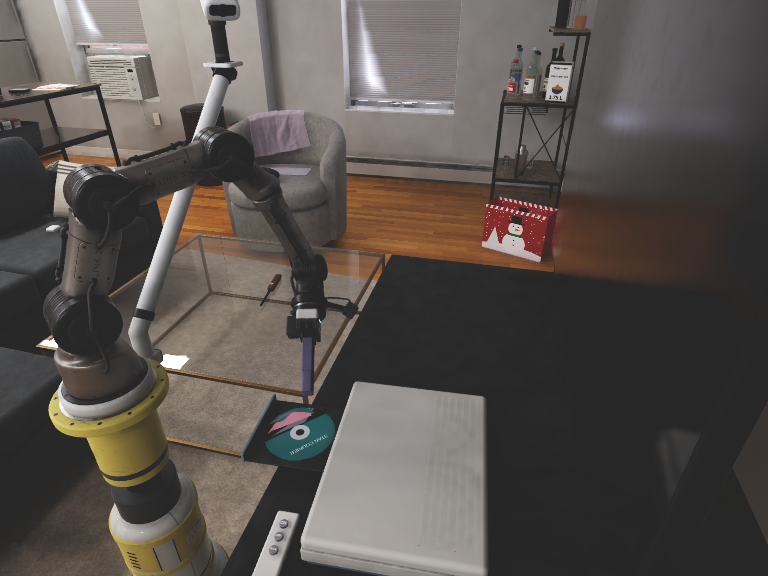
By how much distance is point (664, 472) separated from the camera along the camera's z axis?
415 mm

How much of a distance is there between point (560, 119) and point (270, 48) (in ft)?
8.581

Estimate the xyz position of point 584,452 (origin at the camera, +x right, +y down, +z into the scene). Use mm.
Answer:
(294, 242, 708)

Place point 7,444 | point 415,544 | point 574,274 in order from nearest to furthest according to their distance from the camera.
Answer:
point 415,544 < point 574,274 < point 7,444

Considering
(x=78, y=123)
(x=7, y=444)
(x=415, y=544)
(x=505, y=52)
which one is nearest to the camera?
(x=415, y=544)

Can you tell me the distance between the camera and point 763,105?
0.328 m

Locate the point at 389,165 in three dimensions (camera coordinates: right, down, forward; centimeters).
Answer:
(5.1, -114.7, 451.5)

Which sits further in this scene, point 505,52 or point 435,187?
point 435,187

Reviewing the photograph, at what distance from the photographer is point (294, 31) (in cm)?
420.3

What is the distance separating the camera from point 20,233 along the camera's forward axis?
2.453 m

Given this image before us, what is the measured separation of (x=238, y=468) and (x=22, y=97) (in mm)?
3169

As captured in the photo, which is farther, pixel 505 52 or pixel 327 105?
pixel 327 105

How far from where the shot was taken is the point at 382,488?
692 mm

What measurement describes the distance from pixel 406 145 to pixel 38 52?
3.896m

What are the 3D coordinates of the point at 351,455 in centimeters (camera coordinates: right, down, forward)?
(-5.0, 25.8, 74.3)

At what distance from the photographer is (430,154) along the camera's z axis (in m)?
4.438

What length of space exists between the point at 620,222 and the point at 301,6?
167.31 inches

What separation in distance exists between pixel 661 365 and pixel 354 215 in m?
3.468

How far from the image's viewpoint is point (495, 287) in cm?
131.9

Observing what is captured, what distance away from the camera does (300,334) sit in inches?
35.62

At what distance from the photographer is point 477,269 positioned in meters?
1.410

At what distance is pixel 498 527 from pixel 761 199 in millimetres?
561

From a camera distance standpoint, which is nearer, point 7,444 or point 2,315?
point 7,444
